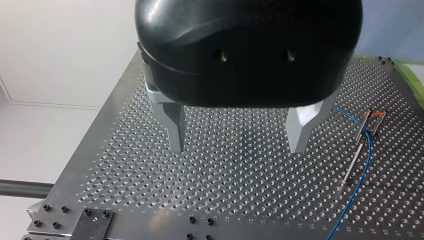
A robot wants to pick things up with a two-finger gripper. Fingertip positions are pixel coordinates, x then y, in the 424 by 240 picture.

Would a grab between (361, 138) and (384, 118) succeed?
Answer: Yes

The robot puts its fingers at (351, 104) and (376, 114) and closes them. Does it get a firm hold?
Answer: No

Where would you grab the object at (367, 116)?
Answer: [[356, 120], [386, 130]]

